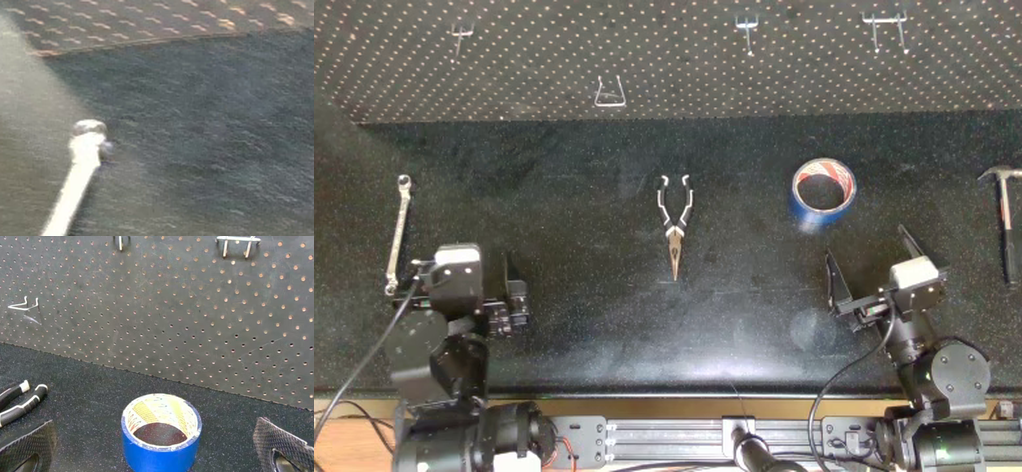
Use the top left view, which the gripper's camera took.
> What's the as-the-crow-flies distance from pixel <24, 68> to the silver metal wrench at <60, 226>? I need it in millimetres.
Approximately 212 millimetres
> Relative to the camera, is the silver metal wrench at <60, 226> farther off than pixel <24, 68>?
No
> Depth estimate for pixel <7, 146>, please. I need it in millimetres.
Approximately 429 millimetres
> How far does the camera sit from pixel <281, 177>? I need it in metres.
Approximately 0.303 metres
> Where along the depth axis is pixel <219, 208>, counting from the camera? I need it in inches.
Approximately 12.0 inches
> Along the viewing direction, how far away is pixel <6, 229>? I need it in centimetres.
Approximately 36.2 centimetres
